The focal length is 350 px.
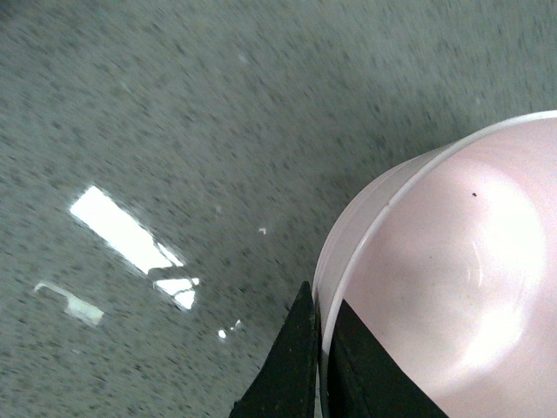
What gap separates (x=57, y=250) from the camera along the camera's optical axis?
0.150 meters

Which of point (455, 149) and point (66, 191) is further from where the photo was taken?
point (66, 191)

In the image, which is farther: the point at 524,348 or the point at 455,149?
the point at 524,348

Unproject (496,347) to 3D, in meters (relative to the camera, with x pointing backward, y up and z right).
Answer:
(-0.143, -0.056, 0.091)

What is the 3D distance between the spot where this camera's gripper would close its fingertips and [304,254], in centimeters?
6.2

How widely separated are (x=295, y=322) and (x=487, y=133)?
0.058m

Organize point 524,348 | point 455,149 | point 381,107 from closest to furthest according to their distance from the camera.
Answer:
point 455,149, point 524,348, point 381,107

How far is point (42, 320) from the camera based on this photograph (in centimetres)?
14.9

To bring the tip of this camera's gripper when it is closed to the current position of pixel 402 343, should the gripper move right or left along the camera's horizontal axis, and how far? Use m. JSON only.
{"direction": "right", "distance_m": 0.043}

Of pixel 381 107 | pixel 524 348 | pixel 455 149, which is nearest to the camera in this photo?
pixel 455 149

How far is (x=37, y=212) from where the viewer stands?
149 millimetres

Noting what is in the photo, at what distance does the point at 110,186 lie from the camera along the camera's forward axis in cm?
15.1

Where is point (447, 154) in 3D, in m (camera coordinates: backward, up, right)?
(-0.072, 0.012, 0.035)

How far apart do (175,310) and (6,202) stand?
0.086 meters

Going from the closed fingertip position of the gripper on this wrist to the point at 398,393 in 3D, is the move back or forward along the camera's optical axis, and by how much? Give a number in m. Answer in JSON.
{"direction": "back", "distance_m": 0.039}

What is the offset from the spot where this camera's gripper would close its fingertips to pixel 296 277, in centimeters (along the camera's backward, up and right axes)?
(-6.1, -0.7, 0.0)

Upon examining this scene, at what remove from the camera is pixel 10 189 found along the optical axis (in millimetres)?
147

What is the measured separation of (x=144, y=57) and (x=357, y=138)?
102 millimetres

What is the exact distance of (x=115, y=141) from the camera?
15.1 centimetres

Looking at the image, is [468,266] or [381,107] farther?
[381,107]

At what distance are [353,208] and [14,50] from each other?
15.5cm

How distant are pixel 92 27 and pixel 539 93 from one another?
0.700 ft

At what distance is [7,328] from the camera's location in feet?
0.484

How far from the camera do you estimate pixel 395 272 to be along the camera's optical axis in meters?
0.142

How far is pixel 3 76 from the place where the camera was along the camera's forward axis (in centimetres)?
14.5

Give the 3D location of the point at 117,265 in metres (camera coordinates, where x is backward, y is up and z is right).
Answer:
(-0.153, -0.023, -0.072)

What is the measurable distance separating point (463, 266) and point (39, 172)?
184 millimetres
